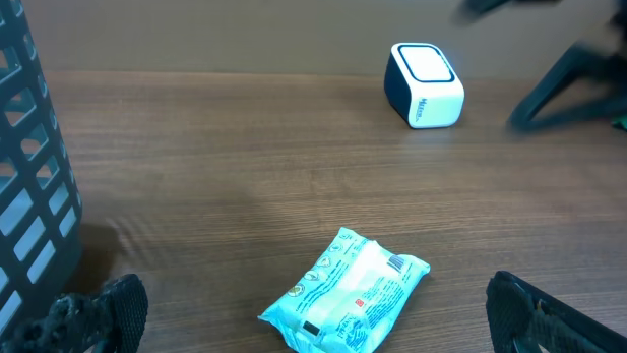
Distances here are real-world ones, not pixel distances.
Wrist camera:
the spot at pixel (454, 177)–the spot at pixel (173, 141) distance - 35 centimetres.
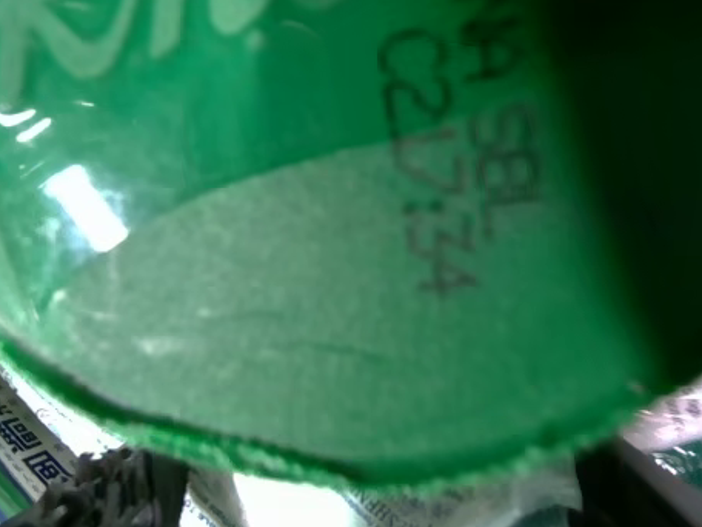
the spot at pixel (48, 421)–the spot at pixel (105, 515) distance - 8 centimetres.
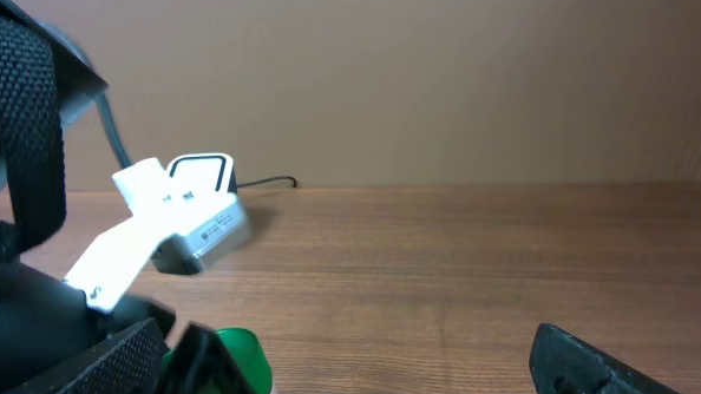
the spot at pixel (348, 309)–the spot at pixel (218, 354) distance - 23 centimetres.
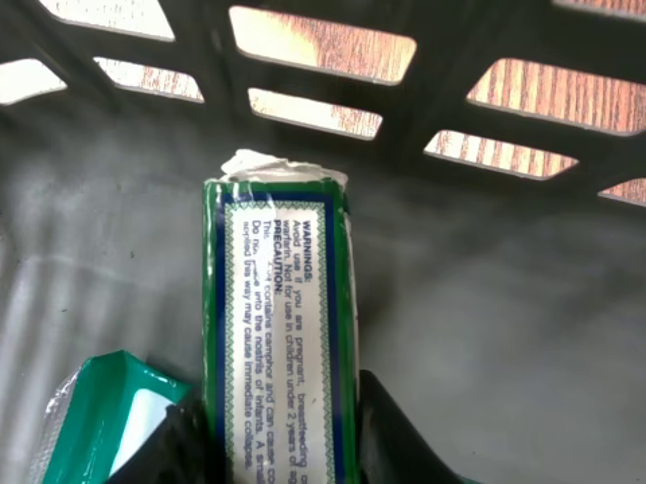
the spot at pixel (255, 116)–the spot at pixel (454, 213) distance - 5 centimetres.
